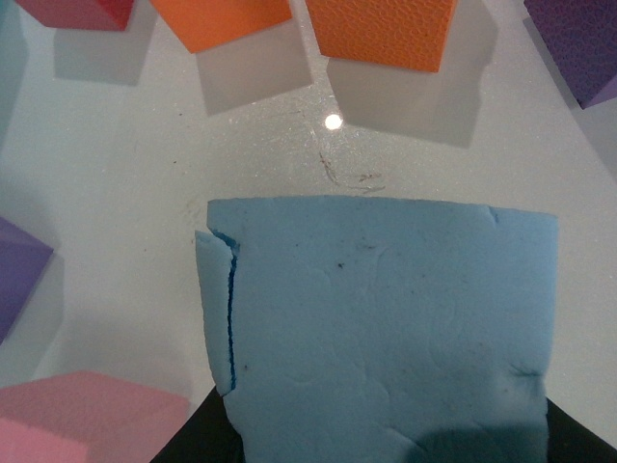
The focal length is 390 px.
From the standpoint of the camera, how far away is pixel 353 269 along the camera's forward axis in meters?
0.062

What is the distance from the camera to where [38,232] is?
0.725ft

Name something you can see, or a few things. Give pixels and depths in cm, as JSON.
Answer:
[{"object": "blue block", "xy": [386, 329], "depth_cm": 6.1}]

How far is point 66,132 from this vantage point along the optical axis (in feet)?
0.752

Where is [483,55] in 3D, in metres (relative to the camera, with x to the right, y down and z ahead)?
(0.083, -0.086, 0.182)

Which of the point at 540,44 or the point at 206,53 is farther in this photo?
the point at 206,53

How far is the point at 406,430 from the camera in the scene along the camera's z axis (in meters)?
0.061

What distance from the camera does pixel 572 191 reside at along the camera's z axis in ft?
0.539

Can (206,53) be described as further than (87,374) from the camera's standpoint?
Yes

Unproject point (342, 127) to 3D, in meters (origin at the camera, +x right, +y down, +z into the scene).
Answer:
(0.017, -0.054, 0.191)

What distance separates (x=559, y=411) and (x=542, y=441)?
0.011 m

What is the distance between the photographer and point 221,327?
2.61 inches

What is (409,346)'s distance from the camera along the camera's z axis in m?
0.061

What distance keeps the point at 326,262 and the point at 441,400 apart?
0.028 m

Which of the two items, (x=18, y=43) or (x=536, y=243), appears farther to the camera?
(x=18, y=43)

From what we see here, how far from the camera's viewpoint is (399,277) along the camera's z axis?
0.062 metres

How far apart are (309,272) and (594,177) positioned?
161 mm
